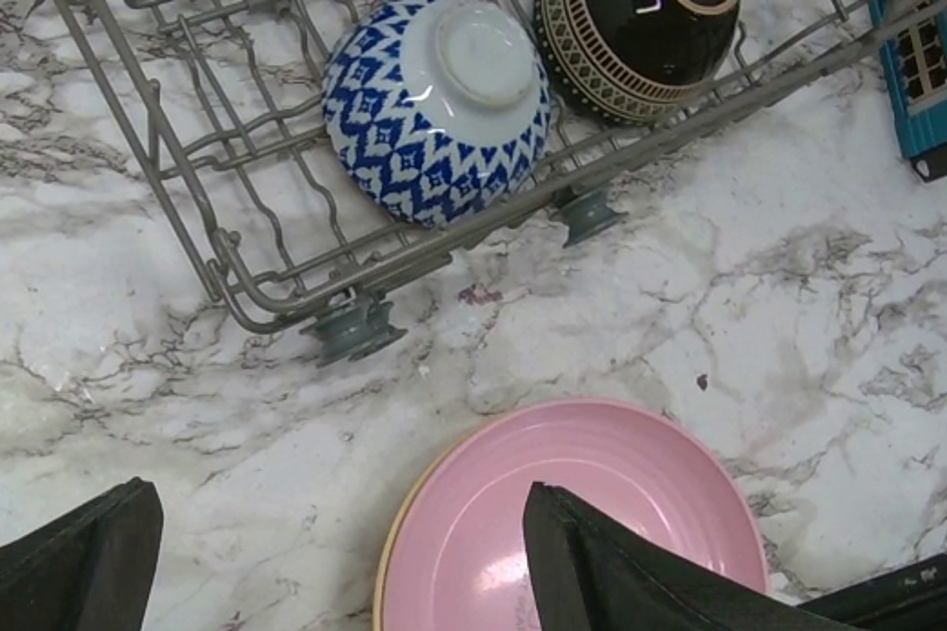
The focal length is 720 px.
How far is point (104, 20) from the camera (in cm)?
28.7
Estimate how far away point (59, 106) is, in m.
0.32
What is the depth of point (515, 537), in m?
0.35
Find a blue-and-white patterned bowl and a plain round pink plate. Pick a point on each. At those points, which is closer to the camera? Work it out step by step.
Blue-and-white patterned bowl: pixel (433, 84), depth ≈ 30.5 cm
Plain round pink plate: pixel (458, 630), depth ≈ 34.0 cm
Compare the depths: 30.5 < 34.0
Closer: blue-and-white patterned bowl
